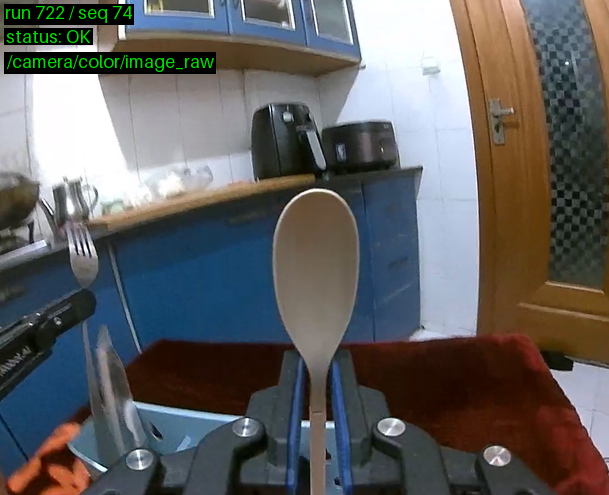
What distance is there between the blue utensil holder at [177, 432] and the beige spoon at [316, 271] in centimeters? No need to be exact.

17 cm

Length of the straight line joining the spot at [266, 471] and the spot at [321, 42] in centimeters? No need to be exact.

150 cm

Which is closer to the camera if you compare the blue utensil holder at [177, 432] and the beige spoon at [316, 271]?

the beige spoon

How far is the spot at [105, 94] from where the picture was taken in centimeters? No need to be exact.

100 cm

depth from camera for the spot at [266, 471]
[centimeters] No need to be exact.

7 cm

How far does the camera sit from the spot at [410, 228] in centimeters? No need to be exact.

145 cm

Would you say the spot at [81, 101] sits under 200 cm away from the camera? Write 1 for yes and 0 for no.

1

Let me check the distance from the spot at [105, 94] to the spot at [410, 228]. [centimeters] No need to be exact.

132 cm

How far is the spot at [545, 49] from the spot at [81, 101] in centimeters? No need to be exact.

165 cm

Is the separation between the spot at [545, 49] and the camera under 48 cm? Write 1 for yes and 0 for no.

0

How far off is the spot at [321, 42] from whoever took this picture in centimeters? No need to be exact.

126 cm

